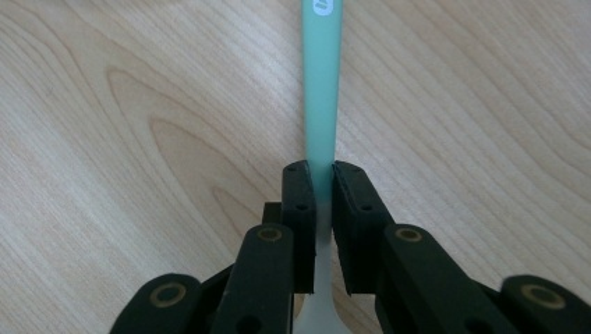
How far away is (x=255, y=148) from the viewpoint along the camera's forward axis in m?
0.13

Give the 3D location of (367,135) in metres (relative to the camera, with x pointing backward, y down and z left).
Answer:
(-0.129, -0.013, -0.031)

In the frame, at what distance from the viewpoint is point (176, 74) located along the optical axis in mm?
129

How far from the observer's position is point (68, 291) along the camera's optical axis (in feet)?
0.41

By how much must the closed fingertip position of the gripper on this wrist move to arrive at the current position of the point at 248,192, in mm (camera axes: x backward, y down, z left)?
(-16, 4, 28)

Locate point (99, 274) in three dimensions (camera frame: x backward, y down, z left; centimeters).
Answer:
(-12.7, 4.6, 8.2)

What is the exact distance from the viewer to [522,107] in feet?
0.43

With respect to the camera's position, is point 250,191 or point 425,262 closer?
point 425,262

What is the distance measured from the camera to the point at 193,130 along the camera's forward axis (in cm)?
12.8

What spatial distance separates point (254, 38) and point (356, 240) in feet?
0.32

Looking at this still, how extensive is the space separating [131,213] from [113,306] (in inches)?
1.57

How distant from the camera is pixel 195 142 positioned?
128mm

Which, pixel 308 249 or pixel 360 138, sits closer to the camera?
pixel 308 249

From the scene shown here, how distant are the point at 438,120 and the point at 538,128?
0.145 feet

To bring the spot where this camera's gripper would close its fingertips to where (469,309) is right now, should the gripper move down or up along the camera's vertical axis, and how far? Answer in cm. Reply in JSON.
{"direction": "down", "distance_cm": 1.7}

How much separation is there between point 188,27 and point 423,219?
0.425ft

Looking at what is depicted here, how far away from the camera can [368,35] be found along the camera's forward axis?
0.13 m

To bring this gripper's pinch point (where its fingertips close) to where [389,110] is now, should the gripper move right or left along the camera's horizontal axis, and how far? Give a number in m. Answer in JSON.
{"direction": "right", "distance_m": 0.032}

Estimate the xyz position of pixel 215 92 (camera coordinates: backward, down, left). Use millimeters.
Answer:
(-129, -32, 34)

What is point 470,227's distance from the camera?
129 mm

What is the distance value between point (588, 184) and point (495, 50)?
2.77 inches

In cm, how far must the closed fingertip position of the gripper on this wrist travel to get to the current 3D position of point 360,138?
3.2

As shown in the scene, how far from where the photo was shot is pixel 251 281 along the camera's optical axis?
5.6cm

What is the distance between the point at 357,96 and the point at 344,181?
2.14 inches
